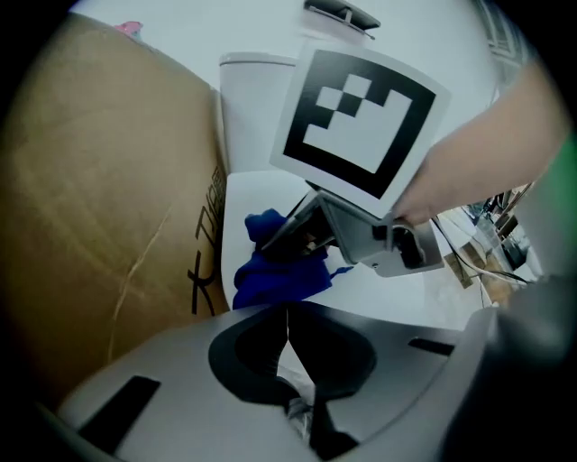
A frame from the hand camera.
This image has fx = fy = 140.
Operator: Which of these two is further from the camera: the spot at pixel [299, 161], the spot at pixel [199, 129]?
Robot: spot at pixel [199, 129]
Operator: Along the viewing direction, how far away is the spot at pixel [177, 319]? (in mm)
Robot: 83
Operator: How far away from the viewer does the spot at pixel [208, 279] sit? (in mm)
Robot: 173
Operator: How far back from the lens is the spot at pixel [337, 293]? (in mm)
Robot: 173
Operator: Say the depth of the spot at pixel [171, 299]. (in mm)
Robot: 85
